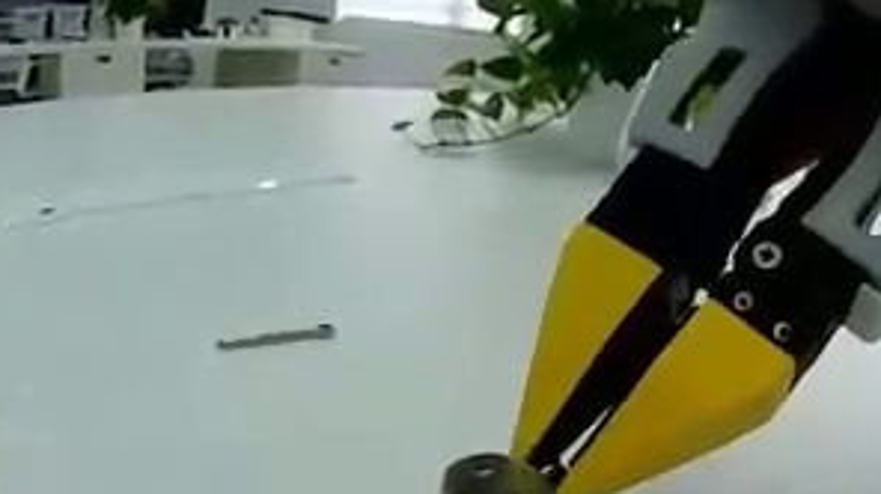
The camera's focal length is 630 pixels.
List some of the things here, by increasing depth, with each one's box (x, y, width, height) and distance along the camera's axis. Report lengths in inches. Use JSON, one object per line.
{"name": "white storage box", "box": [12, 6, 39, 36], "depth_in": 139.7}
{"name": "white storage box", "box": [51, 6, 38, 36], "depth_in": 147.9}

